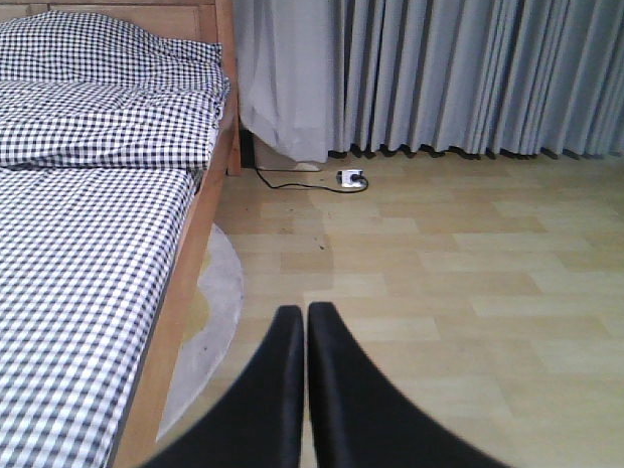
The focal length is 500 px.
the wooden-framed bed at (82,247) z-depth - 91 cm
lens-to-surface at (208,62) distance - 189 cm
the surface at (38,377) depth from viewpoint - 65 cm
distance from camera to the surface at (355,55) - 223 cm
the wooden-framed bed at (82,247)–the surface at (557,454) distance - 109 cm
farther item, the surface at (557,454) vs the surface at (570,302) - the surface at (570,302)
the surface at (482,199) camera distance - 216 cm
